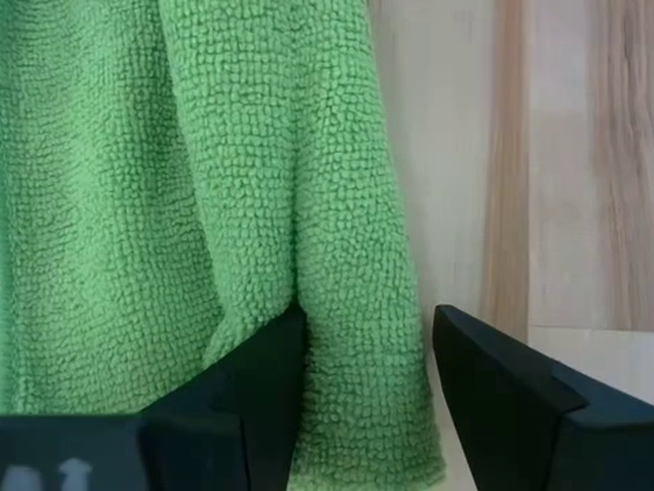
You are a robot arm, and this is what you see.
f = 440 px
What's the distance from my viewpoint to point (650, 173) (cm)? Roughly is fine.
11

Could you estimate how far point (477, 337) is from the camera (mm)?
85

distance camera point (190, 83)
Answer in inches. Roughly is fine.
4

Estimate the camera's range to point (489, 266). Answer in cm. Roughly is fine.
11

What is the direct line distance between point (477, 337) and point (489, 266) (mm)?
29

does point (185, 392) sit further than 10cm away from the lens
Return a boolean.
false

